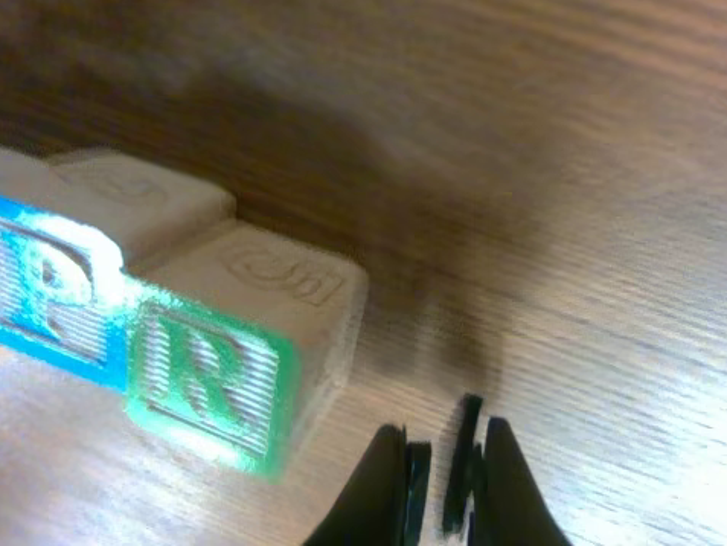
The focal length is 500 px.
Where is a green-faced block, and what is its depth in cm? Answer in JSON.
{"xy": [212, 386], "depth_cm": 7.9}
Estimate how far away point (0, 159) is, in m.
0.09
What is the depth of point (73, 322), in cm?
8.2
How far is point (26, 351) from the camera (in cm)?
8.8
